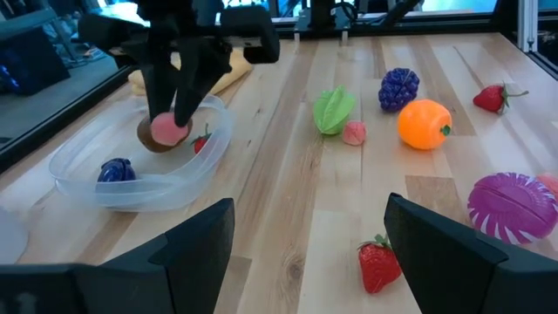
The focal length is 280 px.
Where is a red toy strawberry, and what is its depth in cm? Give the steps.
Pixel: (380, 269)
Edges: (367, 242), (385, 284)
Apparent size = √((385 − 367)² + (284 − 242)²) = 46 px
Physical size ≈ 3.1 cm
Distance = focal length × physical size / apparent size = 280 × 3.1 / 46 = 18.9 cm
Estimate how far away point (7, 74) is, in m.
2.652
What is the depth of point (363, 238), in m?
0.240
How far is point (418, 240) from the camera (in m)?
0.083
